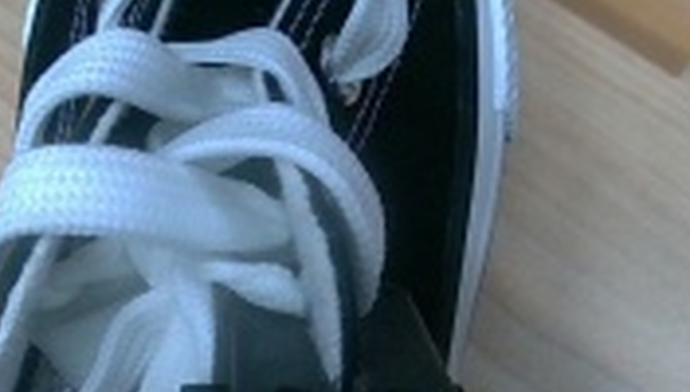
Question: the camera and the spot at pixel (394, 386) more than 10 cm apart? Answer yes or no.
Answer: No.

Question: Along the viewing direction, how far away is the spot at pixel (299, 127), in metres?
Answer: Approximately 0.103 m.

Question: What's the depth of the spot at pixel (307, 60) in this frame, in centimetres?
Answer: The camera is 13.0 cm from the spot at pixel (307, 60).

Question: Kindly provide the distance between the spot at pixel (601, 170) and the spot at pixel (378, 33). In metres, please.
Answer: I get 0.106 m.

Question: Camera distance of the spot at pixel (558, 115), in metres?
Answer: Somewhere near 0.229 m.

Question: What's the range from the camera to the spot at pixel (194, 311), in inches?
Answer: About 4.1 in.

